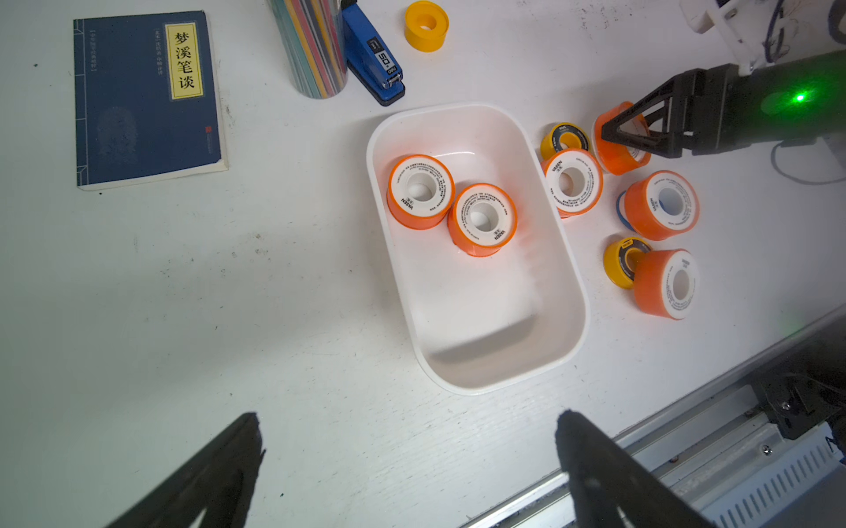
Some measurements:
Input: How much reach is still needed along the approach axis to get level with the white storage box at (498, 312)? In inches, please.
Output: 7.7 inches along the approach axis.
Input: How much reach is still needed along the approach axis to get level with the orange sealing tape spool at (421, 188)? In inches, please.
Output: 10.1 inches along the approach axis.
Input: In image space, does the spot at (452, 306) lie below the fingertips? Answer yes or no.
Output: No.
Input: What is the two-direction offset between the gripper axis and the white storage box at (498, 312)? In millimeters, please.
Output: The gripper should go 85 millimeters right and 101 millimeters down.
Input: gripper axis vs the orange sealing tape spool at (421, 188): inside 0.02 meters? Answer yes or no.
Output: yes
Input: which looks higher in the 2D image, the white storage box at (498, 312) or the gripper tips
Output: The white storage box at (498, 312) is higher in the 2D image.
